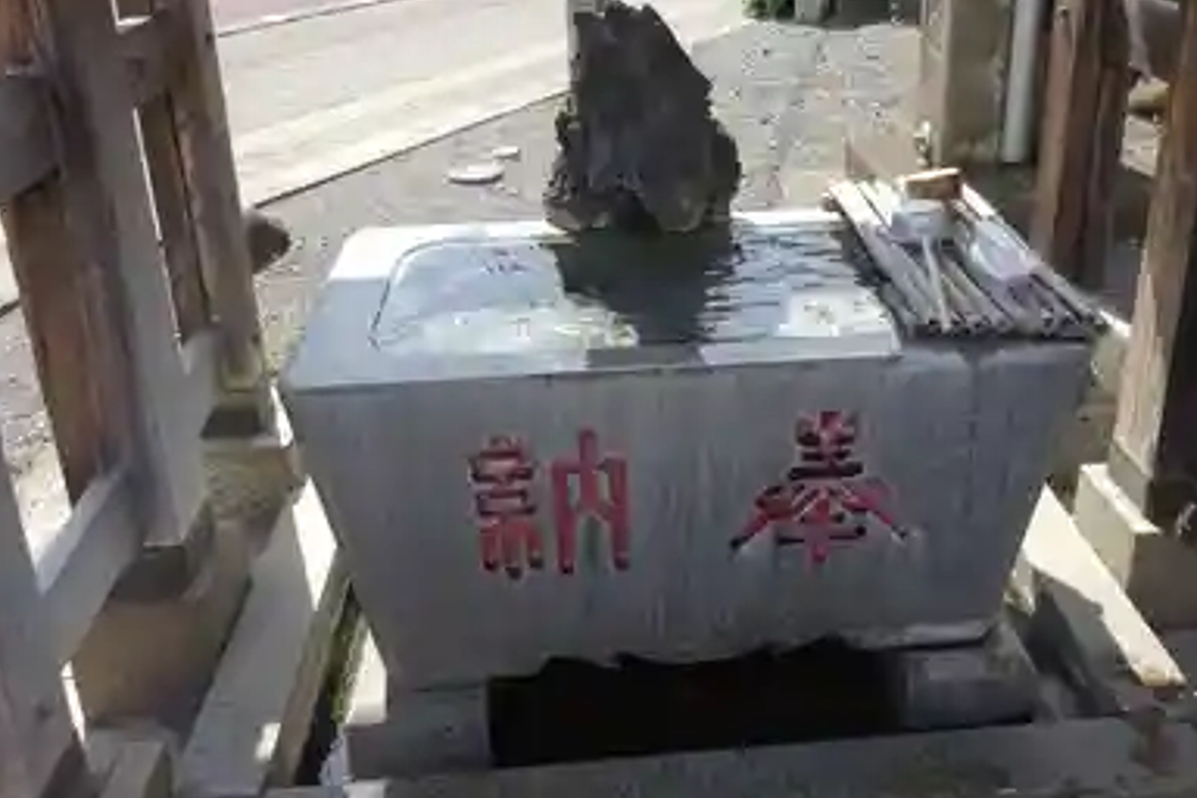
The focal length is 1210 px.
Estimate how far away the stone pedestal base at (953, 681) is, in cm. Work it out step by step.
Edges: (887, 674), (1037, 674)
Actual size ≈ 31.2 cm
Size in the image = 1037 − 887 = 150 px
Depth = focal length × actual size / size in the image = 1210 × 31.2 / 150 = 251.7 cm
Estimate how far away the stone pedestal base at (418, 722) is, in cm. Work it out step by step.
Edges: (344, 730), (490, 729)
Actual size ≈ 28.9 cm
Size in the image = √((490 − 344)² + (730 − 729)²) = 146 px
Depth = focal length × actual size / size in the image = 1210 × 28.9 / 146 = 239.5 cm
